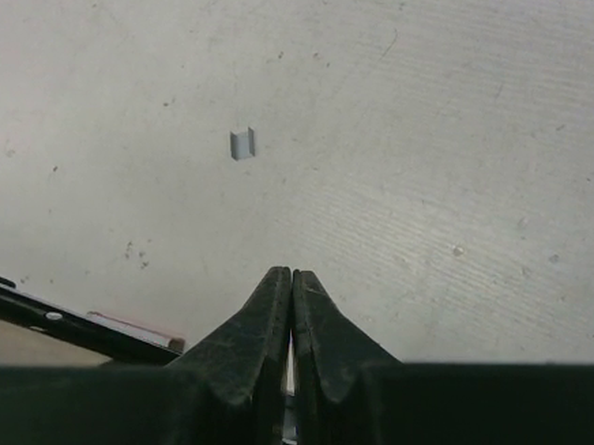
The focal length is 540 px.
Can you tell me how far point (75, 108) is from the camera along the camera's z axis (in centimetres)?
39.0

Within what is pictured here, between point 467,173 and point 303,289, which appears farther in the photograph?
point 467,173

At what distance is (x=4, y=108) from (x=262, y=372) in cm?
42.5

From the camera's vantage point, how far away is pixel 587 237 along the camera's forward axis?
0.238 m

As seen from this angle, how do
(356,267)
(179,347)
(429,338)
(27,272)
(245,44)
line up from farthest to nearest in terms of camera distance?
(27,272) → (245,44) → (179,347) → (356,267) → (429,338)

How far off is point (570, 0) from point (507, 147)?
84mm

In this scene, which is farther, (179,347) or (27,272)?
(27,272)

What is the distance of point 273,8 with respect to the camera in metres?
0.341

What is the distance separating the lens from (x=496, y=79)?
273 mm

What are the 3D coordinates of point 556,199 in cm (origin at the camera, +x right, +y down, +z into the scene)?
(12.1, -1.1, 24.7)

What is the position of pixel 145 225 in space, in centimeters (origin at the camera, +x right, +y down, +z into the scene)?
(-9.5, 0.2, 33.8)

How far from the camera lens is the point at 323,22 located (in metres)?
0.323

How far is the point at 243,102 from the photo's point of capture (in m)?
0.332

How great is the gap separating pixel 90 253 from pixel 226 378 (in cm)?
30.2

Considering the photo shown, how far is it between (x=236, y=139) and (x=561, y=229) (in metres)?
0.186

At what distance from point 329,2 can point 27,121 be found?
246mm

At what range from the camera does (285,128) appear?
1.033ft

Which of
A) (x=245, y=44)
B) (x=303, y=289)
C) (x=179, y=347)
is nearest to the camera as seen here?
(x=303, y=289)

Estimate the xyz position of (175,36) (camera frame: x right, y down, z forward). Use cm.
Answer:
(-8.4, -12.9, 36.9)

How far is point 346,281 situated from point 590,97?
148 mm

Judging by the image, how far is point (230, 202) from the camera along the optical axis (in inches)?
12.48

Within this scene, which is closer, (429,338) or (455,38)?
(429,338)

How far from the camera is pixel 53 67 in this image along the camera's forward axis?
16.19 inches
